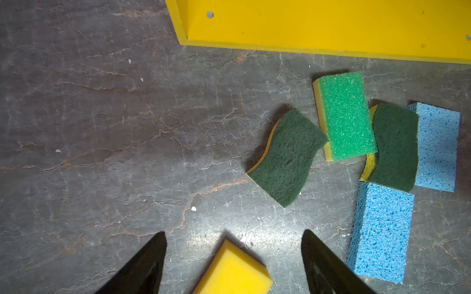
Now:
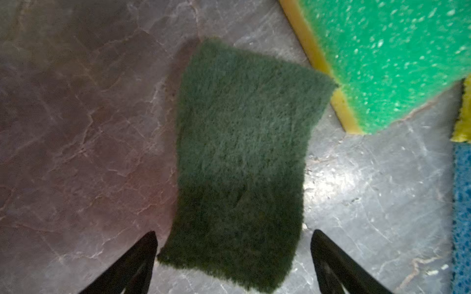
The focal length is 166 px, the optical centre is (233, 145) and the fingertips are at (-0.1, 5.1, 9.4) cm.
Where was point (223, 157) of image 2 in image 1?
[287, 146]
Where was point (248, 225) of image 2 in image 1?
[287, 174]
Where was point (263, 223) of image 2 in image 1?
[292, 176]
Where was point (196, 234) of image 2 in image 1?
[267, 170]
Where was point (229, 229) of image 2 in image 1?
[279, 173]
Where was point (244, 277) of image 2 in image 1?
[277, 196]
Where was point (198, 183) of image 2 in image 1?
[276, 151]
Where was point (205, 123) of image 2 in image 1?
[286, 132]
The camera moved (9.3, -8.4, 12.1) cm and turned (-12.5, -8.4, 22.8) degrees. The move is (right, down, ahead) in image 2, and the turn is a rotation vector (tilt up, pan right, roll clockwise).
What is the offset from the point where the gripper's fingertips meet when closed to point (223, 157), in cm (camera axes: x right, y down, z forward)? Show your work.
In image 1: (287, 146)
Lens distortion: small
Corrected for the turn = (287, 146) rotated by (12.5, 8.4, -22.8) degrees = (306, 80)
Shift in x = 306 − 223 = 83 px
Pixels from centre = 306 − 233 = 73 px
Depth = (focal length × move right − pixels from centre × move ahead) ÷ shift = (166 × 9.3 − 73 × 12.1) ÷ 83 = (1543.8 − 883.3) ÷ 83 = 660.5 ÷ 83 = 8.0 cm
Right of the camera = (x − centre x) × depth ÷ focal length = (223 − 233) × 8.0 ÷ 166 = -0.5 cm
Down from the camera = (y − centre y) × depth ÷ focal length = (157 − 145) × 8.0 ÷ 166 = 0.6 cm
Offset = (right, down, depth) − fingertips = (-0.5, 0.6, 8.0) − (-0.1, 5.1, 9.4) = (-0.4, -4.5, -1.4) cm
Would closing now pinch that exact spot? no
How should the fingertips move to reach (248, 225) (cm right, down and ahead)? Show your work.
In image 1: (287, 174)
Lens distortion: small
Corrected for the turn = (287, 174) rotated by (12.5, 8.4, -22.8) degrees = (315, 109)
Shift in y = 109 − 225 = -116 px
Pixels from centre = 109 − 145 = -36 px
Depth = (focal length × move down − pixels from centre × move ahead) ÷ shift = (166 × (-8.4) − (-36) × 12.1) ÷ (-116) = (-1394.4 − (-435.6)) ÷ (-116) = -958.8 ÷ (-116) = 8.3 cm
Right of the camera ≈ 0.7 cm
Down from the camera ≈ 3.7 cm
Offset = (right, down, depth) − fingertips = (0.7, 3.7, 8.3) − (-0.1, 5.1, 9.4) = (0.8, -1.4, -1.1) cm
Would closing now pinch that exact spot? maybe
